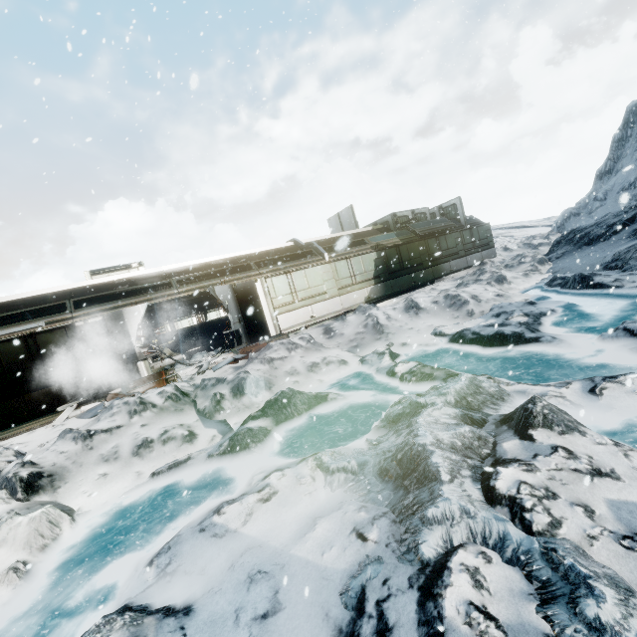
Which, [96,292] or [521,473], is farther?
[96,292]

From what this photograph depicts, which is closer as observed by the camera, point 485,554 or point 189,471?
point 485,554

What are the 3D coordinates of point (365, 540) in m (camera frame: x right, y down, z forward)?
(0.49, 2.32, 3.32)

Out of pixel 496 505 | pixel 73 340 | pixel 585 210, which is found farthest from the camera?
pixel 585 210

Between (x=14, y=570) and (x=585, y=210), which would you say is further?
(x=585, y=210)

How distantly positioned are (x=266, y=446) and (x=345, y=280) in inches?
448

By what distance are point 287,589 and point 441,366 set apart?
6.58m

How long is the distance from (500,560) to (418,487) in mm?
1105

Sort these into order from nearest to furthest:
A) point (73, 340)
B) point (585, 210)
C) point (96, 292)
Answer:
point (73, 340) → point (96, 292) → point (585, 210)

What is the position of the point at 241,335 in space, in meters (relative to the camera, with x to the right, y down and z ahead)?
(-3.28, 0.74, 13.53)

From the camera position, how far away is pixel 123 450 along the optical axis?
7.01 m

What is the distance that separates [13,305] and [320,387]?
12165mm

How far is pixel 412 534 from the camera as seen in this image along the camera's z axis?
309cm

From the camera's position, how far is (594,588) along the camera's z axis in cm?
211

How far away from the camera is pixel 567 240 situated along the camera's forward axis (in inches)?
789

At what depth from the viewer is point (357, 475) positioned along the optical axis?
4.49 m

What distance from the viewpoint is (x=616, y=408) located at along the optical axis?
4.52 m

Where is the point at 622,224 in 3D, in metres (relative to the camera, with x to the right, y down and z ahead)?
(16.35, -5.06, 17.12)

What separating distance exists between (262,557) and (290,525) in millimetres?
537

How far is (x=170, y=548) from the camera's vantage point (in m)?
4.07

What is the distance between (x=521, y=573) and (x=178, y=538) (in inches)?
156

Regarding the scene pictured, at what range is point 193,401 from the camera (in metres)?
8.99

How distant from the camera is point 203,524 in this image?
4.39 meters
